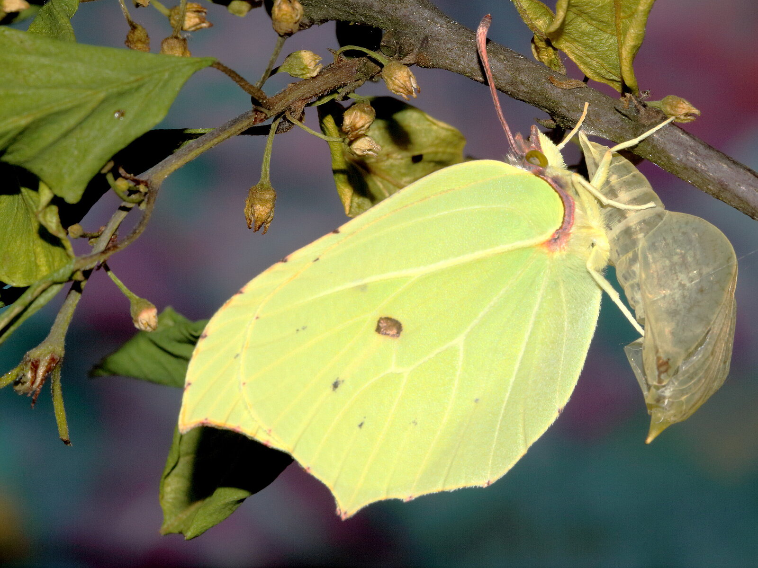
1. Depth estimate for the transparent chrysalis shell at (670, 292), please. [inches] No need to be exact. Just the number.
2
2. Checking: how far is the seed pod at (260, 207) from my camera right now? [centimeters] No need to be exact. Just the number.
5
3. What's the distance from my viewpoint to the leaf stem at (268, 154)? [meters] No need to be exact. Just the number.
0.05
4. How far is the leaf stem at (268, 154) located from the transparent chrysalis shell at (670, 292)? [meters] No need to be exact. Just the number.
0.03
